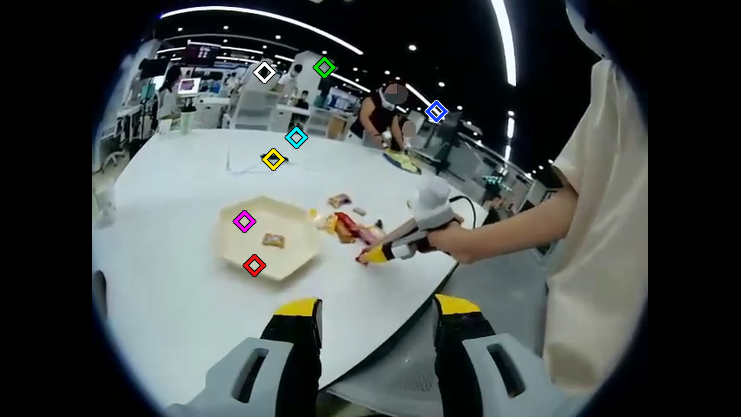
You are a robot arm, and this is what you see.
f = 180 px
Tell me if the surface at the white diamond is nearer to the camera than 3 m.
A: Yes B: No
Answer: A: Yes
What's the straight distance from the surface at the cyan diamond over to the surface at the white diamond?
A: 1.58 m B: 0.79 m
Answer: A: 1.58 m
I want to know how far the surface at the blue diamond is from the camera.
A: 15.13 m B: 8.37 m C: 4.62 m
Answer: C: 4.62 m
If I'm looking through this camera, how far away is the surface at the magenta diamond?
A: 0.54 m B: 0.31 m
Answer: B: 0.31 m
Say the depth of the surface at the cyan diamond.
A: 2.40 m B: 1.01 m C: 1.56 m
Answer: B: 1.01 m
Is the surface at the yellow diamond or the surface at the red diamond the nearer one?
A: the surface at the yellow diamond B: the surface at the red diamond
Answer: B: the surface at the red diamond
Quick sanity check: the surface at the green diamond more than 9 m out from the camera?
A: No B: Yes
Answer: A: No
